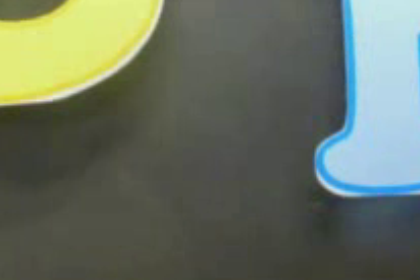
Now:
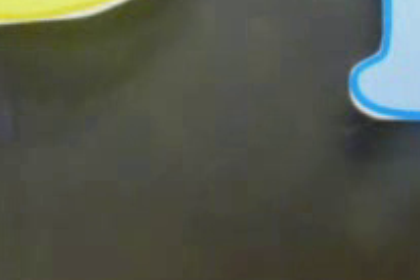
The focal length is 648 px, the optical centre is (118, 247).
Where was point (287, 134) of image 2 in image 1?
[257, 209]
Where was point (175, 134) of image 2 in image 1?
[146, 212]
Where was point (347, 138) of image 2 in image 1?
[315, 212]
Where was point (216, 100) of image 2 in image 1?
[185, 178]
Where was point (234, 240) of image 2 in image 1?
out of view
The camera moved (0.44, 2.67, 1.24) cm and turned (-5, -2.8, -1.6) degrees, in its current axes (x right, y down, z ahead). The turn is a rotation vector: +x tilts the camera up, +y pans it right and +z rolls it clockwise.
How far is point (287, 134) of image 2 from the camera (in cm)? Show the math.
Match in image 1: (257, 209)
Lens distortion: too large to triangulate
Depth: about 51.9 cm
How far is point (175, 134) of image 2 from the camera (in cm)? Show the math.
Match in image 1: (146, 212)
Lens distortion: too large to triangulate
Depth: about 54.4 cm
